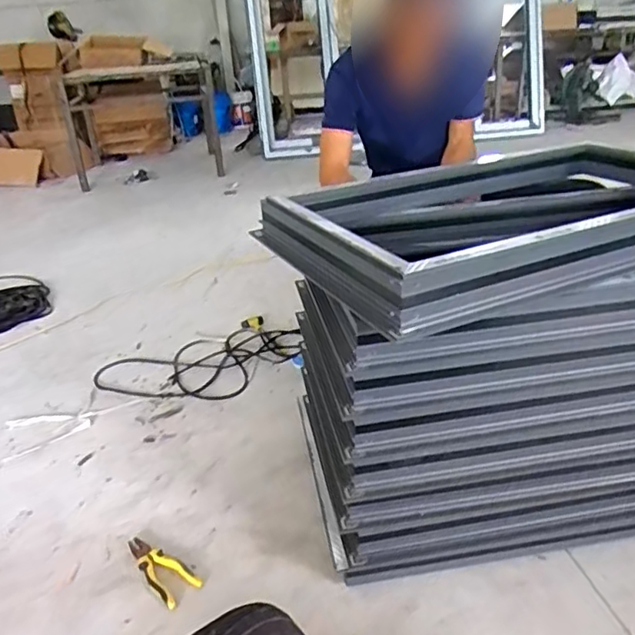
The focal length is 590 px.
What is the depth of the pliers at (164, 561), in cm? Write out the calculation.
Edge pixels: (129, 541), (202, 586)
True size parallel to the image plane ≈ 16.9 cm
Size in the image = √((202 − 129)² + (586 − 541)²) = 86 px
Depth = focal length × true size ÷ size in the image = 590 × 16.9 ÷ 86 = 115.9 cm
